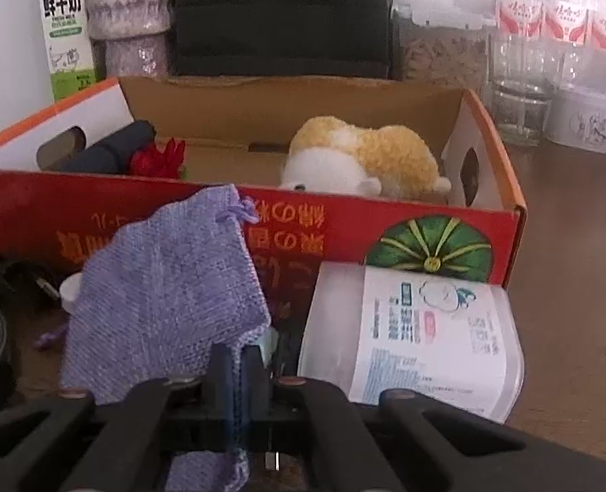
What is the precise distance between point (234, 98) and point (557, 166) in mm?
320

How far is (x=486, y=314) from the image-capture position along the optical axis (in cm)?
19.0

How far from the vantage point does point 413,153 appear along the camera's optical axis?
0.33 metres

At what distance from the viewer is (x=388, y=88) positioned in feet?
1.32

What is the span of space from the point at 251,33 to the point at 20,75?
1.643 ft

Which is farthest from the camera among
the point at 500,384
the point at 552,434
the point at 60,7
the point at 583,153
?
the point at 60,7

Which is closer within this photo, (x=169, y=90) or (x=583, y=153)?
(x=169, y=90)

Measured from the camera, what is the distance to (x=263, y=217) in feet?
0.74

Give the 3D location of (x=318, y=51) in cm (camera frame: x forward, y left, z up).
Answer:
(53.4, -2.2, 21.9)

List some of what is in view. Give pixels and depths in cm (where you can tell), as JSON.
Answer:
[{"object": "red cardboard box", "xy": [300, 234], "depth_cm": 22.5}, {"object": "purple knit drawstring pouch", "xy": [166, 291]}]

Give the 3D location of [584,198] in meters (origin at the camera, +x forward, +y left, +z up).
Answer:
(0.386, -0.248, 0.040)

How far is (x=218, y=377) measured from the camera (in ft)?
0.35

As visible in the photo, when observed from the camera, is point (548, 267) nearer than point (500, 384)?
No

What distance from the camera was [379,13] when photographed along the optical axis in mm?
492

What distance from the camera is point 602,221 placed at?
348 millimetres

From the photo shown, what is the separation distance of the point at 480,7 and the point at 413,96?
265 millimetres

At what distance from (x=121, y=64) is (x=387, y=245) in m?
0.52

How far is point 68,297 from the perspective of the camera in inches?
9.60
